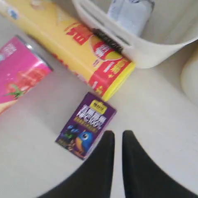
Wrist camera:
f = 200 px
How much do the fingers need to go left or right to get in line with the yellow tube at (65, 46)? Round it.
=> Approximately 7cm left.
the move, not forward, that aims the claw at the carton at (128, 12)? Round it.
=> Approximately 1cm right and 7cm up.
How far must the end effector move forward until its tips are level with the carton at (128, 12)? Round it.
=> Still 15cm.
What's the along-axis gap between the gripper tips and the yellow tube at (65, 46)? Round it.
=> About 17cm along the axis.
